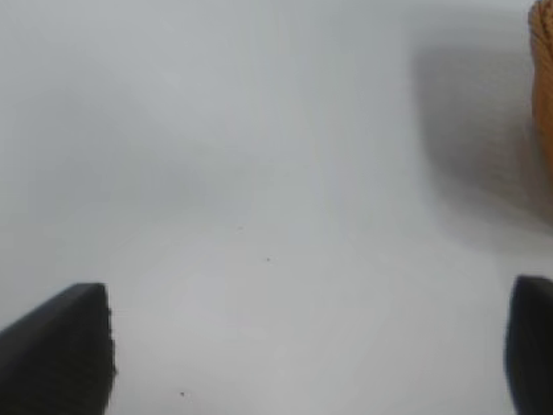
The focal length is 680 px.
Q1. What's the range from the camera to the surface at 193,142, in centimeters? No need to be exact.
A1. 48 centimeters

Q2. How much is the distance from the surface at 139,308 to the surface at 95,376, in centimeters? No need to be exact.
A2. 28 centimeters

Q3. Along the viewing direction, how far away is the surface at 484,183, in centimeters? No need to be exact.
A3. 47 centimeters

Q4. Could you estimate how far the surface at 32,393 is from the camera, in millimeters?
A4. 96 millimeters

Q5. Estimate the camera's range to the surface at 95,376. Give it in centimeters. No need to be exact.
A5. 12 centimeters

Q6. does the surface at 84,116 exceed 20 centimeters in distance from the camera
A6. yes

